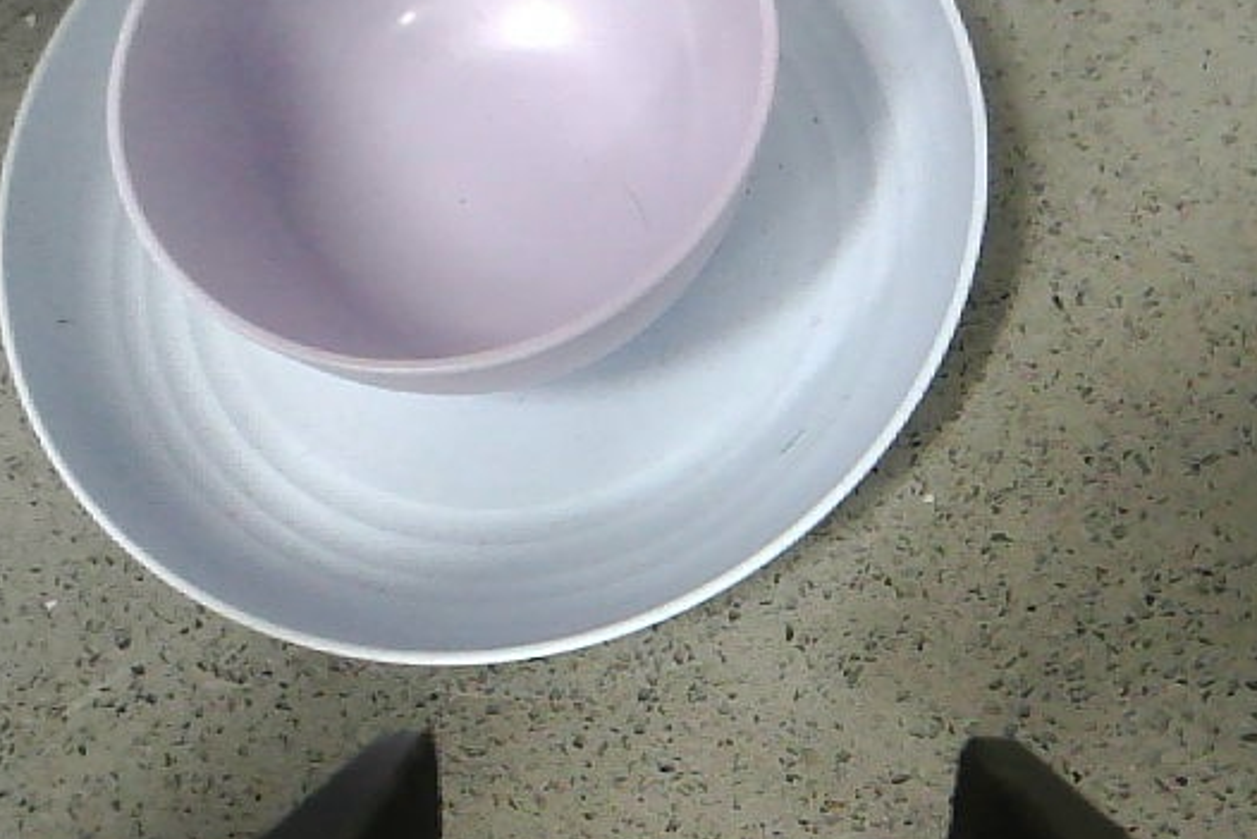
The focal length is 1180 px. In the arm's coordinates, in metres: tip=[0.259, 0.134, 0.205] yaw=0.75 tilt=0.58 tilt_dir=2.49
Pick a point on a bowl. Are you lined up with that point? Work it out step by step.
Bowl: pixel (433, 192)
Spot straight below the gripper: (754, 790)
Gap right in the picture ≈ -0.079 m
Gap up in the picture ≈ 0.140 m
Picture right, in the arm's axes = (cos(yaw), sin(yaw)) = (cos(0.75), sin(0.75)) = (0.732, 0.682)
Picture up, in the arm's axes = (-sin(yaw), cos(yaw)) = (-0.682, 0.732)
Move = gap right · picture right + gap up · picture up = -0.079 · (0.732, 0.682) + 0.140 · (-0.682, 0.732) = (-0.153, 0.049) m
New position = tip + move = (0.259, 0.134) + (-0.153, 0.049) = (0.106, 0.183) m
Distance to move = √((-0.153)² + 0.049²) = 0.161 m
Lined up (within 0.02 m)? 0.161 ≥ 0.02, so no
